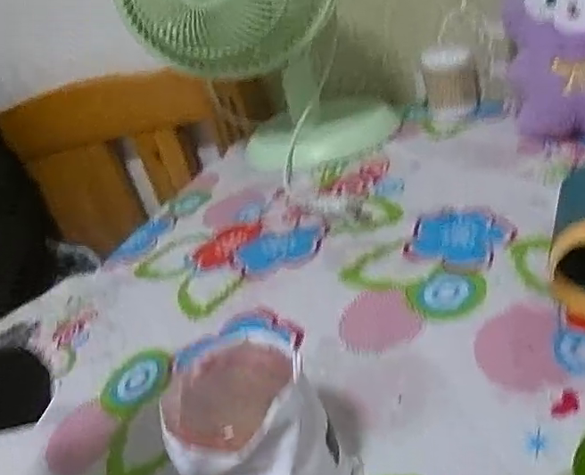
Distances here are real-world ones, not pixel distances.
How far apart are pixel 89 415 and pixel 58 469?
0.04 m

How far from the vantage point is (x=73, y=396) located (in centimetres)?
34.6

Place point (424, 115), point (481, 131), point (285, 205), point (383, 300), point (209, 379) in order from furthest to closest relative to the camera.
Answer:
1. point (424, 115)
2. point (481, 131)
3. point (285, 205)
4. point (383, 300)
5. point (209, 379)

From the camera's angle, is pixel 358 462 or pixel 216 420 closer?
pixel 216 420

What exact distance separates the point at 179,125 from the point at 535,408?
26.80 inches

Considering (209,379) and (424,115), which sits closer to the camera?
(209,379)

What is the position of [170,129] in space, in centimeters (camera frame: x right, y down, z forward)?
(-18.1, -16.3, 79.1)

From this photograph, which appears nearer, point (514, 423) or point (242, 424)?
point (242, 424)

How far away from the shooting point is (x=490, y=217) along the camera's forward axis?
385 mm

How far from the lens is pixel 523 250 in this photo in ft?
1.11

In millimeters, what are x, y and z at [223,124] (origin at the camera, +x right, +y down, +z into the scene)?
(-96, -154, 732)

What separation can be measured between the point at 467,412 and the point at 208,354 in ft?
0.41

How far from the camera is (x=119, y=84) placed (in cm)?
77.6

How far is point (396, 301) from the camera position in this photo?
1.073 ft

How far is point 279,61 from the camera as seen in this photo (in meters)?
0.49

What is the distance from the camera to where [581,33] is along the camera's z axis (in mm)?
418

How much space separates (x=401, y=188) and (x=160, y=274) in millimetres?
211

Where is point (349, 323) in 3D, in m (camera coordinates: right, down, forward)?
(0.034, 0.051, 0.323)

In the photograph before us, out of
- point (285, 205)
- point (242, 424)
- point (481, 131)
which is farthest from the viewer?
point (481, 131)

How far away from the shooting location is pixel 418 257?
0.36 metres

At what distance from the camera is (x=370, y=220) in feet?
1.38

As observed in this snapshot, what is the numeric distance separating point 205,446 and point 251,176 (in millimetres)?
414

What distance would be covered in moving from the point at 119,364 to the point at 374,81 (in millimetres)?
455
